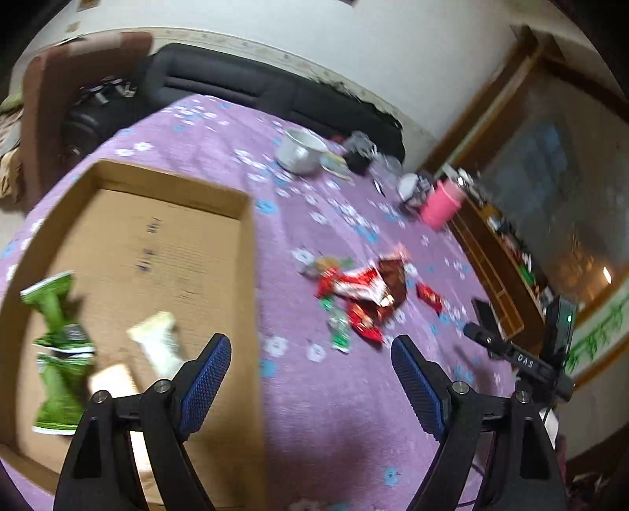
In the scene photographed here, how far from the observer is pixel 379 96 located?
135.9 cm

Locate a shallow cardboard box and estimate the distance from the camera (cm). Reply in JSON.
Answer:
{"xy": [248, 252], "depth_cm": 21.7}

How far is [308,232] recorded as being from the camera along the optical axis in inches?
12.85

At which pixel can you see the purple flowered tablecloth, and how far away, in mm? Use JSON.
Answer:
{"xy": [334, 413], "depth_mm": 188}

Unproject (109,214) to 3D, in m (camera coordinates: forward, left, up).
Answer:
(0.185, 0.214, 0.060)

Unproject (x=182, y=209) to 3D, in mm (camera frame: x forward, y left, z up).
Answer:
(242, 146, 70)

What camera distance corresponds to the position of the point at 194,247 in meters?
0.221

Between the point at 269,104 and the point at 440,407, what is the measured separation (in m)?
1.512

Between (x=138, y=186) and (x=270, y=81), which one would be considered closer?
(x=138, y=186)

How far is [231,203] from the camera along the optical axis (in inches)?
10.18

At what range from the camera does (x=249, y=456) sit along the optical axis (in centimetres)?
11.4

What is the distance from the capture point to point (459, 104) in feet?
4.414

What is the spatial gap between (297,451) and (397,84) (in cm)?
198.1

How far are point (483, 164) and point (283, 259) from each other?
1.719 meters

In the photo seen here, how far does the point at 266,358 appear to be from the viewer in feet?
0.638

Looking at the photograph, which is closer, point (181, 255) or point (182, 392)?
point (182, 392)

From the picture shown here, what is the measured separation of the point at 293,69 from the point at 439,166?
1.261 metres

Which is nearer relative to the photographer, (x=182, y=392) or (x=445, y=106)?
(x=182, y=392)

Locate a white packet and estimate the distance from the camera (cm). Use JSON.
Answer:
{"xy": [161, 346], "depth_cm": 13.5}

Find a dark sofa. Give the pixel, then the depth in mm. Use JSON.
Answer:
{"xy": [244, 87], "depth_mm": 1057}

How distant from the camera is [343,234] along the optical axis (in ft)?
1.181
